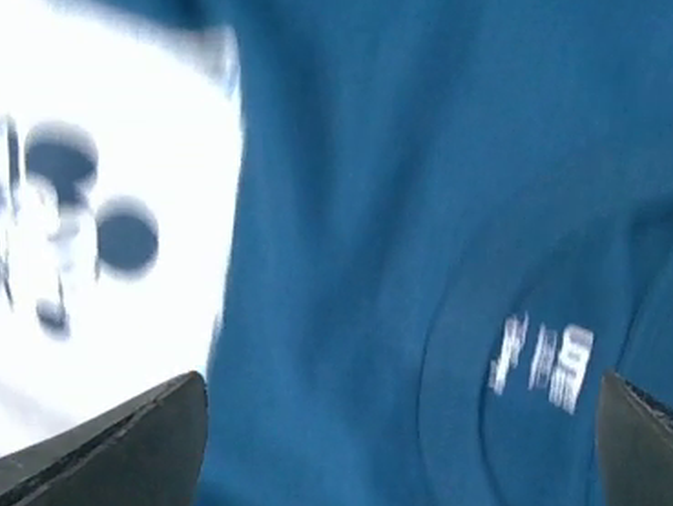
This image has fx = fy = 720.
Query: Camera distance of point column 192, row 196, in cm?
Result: 24.9cm.
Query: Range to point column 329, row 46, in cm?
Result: 22.3cm.
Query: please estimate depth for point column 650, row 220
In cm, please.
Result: 21.3cm.
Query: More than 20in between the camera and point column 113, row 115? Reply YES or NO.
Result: NO.
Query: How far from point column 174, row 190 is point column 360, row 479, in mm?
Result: 120mm.
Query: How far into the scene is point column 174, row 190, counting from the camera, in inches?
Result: 9.9in.
